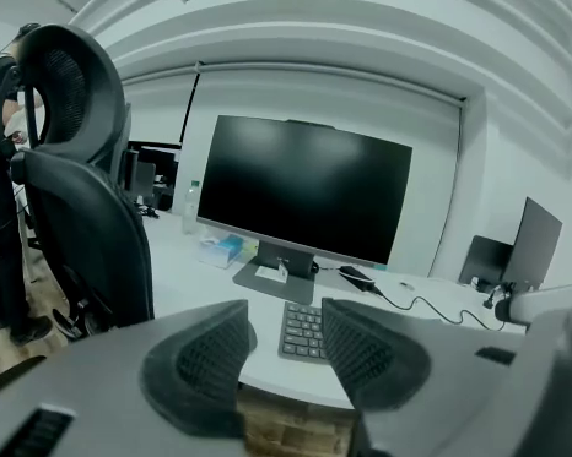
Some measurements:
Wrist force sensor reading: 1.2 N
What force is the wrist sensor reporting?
1.2 N

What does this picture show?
A gripper faces a white office desk with a large dark monitor, a keyboard and a few small items, with a black mesh chair on the left.

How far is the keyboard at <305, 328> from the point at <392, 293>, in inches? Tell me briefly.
Close to 15.9 inches.

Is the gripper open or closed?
The gripper is open, with a gap between its two fingers.

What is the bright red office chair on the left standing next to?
The office chair on the left is black, not red, and it stands next to the white desk.

